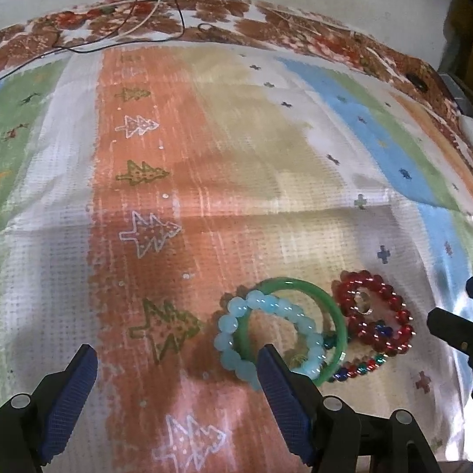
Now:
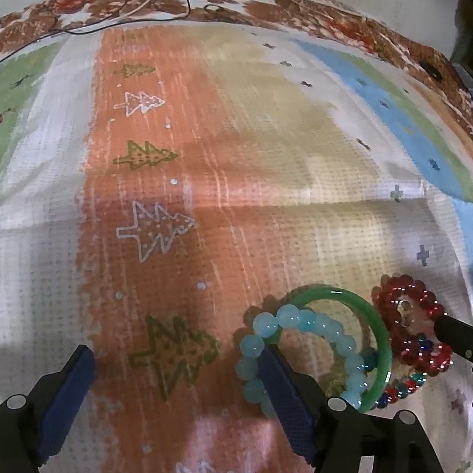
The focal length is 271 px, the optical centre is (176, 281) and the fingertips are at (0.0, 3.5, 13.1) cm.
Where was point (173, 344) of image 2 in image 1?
[163, 321]
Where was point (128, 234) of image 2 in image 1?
[129, 237]
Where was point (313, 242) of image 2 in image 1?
[278, 243]
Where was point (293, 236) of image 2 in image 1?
[261, 238]
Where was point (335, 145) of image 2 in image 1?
[305, 162]
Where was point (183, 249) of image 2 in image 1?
[172, 249]
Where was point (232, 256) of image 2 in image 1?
[210, 255]
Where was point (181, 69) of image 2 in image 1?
[174, 93]
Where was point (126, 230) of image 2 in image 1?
[127, 234]
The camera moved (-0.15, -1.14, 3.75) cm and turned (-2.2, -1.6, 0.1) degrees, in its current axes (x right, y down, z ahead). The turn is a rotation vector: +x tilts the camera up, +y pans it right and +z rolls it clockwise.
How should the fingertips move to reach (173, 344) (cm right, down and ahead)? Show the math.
Same point in image 1: (163, 321)
Lens distortion: small
Corrected for the turn = (163, 321) rotated by (2.2, 1.6, -0.1) degrees = (171, 310)
Parallax in y = 310 - 344 = -34 px
Pixels from centre = 310 - 281 = 29 px
Depth = (focal length * move down - pixels from centre * move ahead) / parallax = (271 * (-1.14) - 29 * 3.75) / (-34) = (-308.94 - 108.75) / (-34) = -417.69 / (-34) = 12.3 cm
Right of the camera = (x - centre x) * depth / focal length = (173 - 176) * 12.3 / 271 = -0.1 cm
Down from the camera = (y - centre y) * depth / focal length = (344 - 281) * 12.3 / 271 = 2.9 cm
From the fingertips = (right, down, depth) - fingertips = (-0.1, 2.9, 12.3) - (0.0, 3.5, 13.1) = (-0.1, -0.6, -0.8) cm
If I closed now, would that point be between the fingertips? yes
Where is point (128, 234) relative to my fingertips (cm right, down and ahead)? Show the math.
Same point in image 1: (129, 237)
Lens distortion: small
Corrected for the turn = (129, 237) rotated by (2.2, 1.6, -0.1) degrees = (136, 227)
Parallax in x = 136 - 128 = 8 px, too small to triangulate
Depth: about 14.2 cm
Right of the camera = (x - centre x) * depth / focal length = (128 - 176) * 14.2 / 271 = -2.5 cm
Down from the camera = (y - centre y) * depth / focal length = (234 - 281) * 14.2 / 271 = -2.5 cm
From the fingertips = (right, down, depth) - fingertips = (-2.5, -2.5, 14.2) - (0.0, 3.5, 13.1) = (-2.5, -6.0, 1.1) cm
If I closed now, would that point be between the fingertips? no
